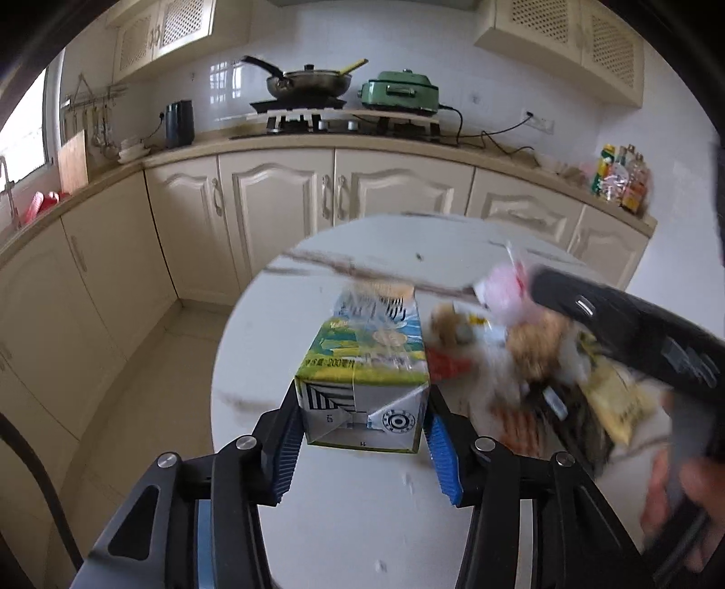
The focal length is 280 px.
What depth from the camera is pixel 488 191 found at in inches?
30.58

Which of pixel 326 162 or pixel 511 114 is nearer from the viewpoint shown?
pixel 326 162

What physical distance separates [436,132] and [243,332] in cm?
109.0

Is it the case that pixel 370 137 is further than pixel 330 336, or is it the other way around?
pixel 370 137

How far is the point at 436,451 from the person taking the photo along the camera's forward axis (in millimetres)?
97

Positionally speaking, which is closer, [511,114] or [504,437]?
[504,437]

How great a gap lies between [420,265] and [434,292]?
5.3cm

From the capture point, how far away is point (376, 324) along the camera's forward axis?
0.15 m

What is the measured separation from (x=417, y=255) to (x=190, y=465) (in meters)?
0.32

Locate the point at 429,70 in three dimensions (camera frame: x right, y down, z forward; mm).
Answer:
(304, -1135, 957)

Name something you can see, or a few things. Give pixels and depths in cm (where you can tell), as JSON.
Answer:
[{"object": "milk carton", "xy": [367, 363], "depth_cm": 11.3}, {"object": "green cooker", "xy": [401, 93], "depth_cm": 69.8}, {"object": "round white marble-veined counter", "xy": [345, 521]}, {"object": "pan", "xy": [308, 84], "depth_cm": 76.5}]

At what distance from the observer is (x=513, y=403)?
0.601ft

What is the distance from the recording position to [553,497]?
0.06m

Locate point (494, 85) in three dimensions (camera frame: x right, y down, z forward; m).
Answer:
(0.619, -1.093, 0.942)

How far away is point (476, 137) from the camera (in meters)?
1.07

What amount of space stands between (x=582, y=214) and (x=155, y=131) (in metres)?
2.12

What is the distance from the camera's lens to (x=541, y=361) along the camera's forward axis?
0.20m

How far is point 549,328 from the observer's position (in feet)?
0.65
